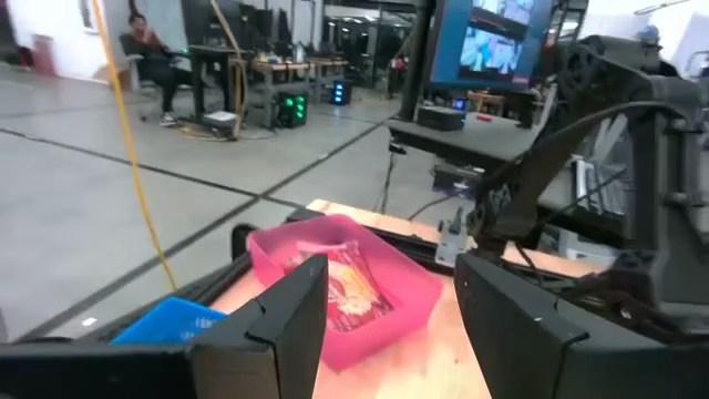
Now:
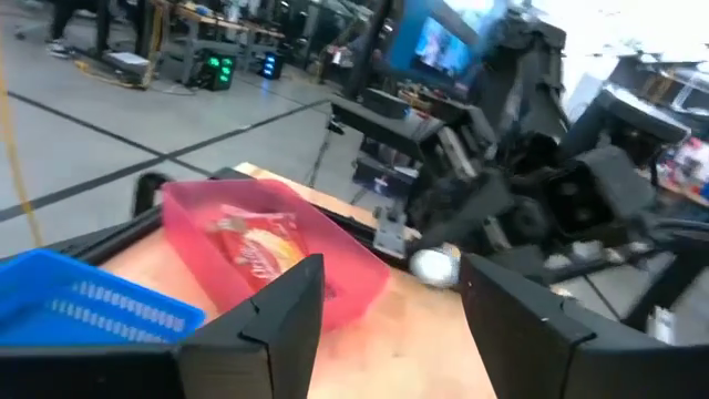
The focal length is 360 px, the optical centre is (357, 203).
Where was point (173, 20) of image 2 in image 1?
[250, 74]
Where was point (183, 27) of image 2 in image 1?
[260, 76]
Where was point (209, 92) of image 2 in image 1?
[289, 130]
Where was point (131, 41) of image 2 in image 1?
[221, 101]
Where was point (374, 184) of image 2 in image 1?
[455, 189]
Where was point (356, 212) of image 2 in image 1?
[419, 229]
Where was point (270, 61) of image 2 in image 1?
[339, 88]
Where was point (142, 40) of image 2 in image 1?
[229, 98]
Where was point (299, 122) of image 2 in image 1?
[373, 141]
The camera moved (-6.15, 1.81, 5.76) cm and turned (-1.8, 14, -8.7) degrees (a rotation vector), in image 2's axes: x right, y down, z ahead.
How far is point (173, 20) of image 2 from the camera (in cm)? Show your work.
Same point in image 1: (250, 74)
Lens distortion: small
Without the rotation = (250, 74) rotated by (1.8, -14, 8.7) degrees = (168, 23)
Shift in x = 168 - 173 = -5 px, too small to triangulate
Depth ~ 404.0 cm
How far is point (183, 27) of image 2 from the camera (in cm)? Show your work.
Same point in image 1: (260, 76)
Lens distortion: small
Without the rotation = (260, 76) rotated by (1.8, -14, 8.7) degrees = (180, 28)
Shift in x = 180 - 183 = -3 px, too small to triangulate
Depth ~ 420.8 cm
